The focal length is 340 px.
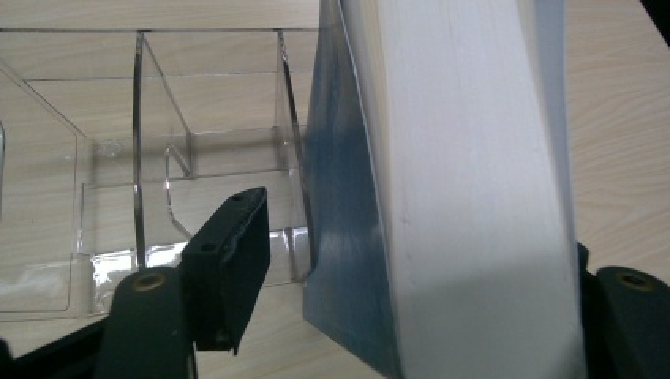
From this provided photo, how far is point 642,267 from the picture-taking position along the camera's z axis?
13.74 inches

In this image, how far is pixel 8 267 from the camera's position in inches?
9.81

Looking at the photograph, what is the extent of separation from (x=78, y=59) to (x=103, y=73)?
0.59 inches

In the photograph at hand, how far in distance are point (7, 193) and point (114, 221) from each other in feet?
0.27

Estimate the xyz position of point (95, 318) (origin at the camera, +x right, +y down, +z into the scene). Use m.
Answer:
(-0.176, 0.094, 0.250)

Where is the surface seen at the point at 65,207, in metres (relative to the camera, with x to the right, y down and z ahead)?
(-0.213, 0.014, 0.269)

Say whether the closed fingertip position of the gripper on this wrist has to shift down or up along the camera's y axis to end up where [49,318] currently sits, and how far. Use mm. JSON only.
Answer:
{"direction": "down", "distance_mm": 85}

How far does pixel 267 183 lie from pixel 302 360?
14.7 cm

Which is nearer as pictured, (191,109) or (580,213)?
(191,109)

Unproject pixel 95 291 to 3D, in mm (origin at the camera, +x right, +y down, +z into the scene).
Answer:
(-180, 76, 255)

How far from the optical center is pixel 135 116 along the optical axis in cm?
17.2

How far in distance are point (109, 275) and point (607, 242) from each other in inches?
18.17

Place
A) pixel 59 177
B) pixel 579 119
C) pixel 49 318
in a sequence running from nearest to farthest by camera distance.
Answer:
pixel 49 318
pixel 59 177
pixel 579 119

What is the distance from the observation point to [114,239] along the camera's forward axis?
0.880 ft

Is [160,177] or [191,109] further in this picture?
[191,109]

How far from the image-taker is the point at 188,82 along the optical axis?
1.058ft

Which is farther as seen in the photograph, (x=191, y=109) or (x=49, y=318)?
(x=191, y=109)

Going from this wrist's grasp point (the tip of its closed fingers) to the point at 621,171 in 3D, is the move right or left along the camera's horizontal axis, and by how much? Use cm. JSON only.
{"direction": "right", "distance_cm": 31.2}

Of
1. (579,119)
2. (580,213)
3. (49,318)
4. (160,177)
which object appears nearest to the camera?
(160,177)

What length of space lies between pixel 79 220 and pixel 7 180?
2.50 inches

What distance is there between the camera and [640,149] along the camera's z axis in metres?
0.40

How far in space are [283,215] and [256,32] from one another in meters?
0.15

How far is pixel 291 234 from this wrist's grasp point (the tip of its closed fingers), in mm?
188

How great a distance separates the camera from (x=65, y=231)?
26.4 cm

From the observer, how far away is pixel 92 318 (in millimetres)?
249

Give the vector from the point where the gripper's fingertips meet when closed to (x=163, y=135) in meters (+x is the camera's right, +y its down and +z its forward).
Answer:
(-0.119, -0.043, 0.105)

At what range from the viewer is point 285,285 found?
0.28 metres
